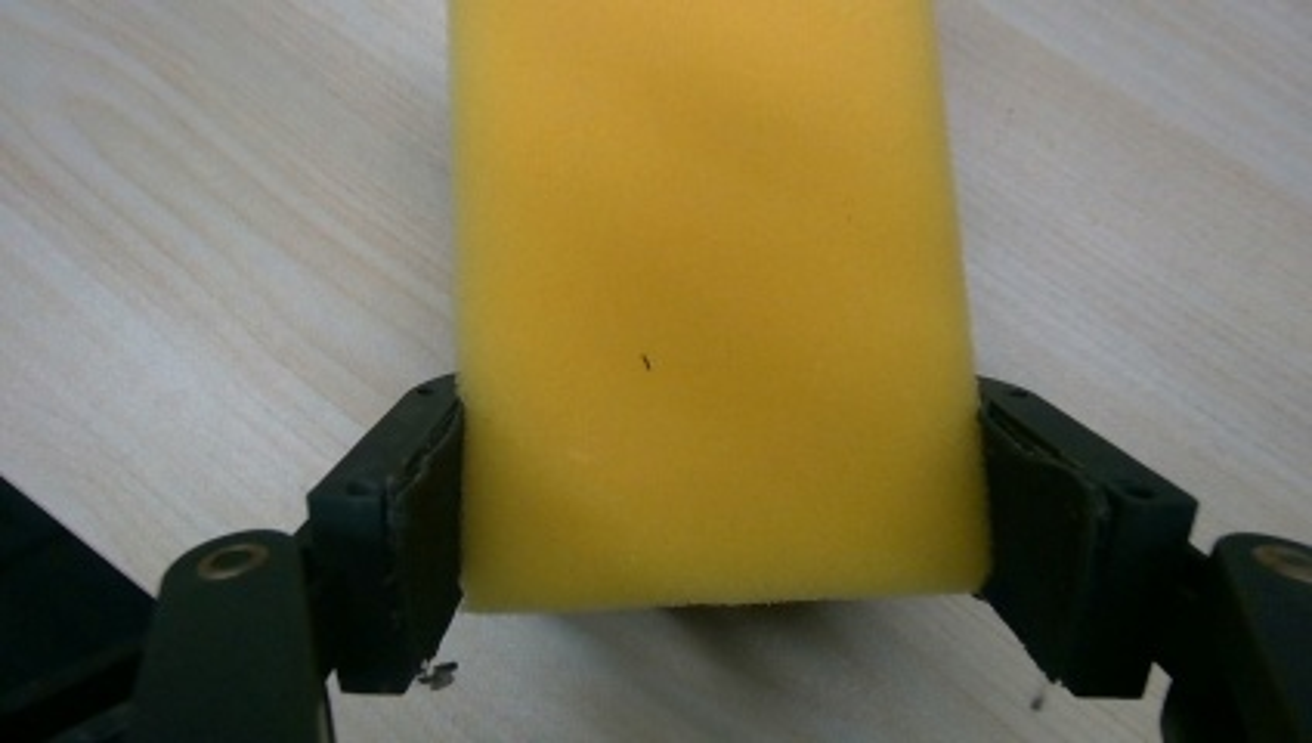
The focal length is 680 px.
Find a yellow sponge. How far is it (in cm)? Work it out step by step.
Pixel: (716, 382)
Edges: (458, 306), (962, 293)
Size in the image = sqrt((962 - 458)**2 + (306 - 293)**2) = 504 px
Real size ~ 6.6 cm
Depth = focal length * real size / size in the image = 680 * 6.6 / 504 = 8.9 cm
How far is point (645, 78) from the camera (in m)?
0.088
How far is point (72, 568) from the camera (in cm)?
12.3
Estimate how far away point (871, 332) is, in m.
0.085
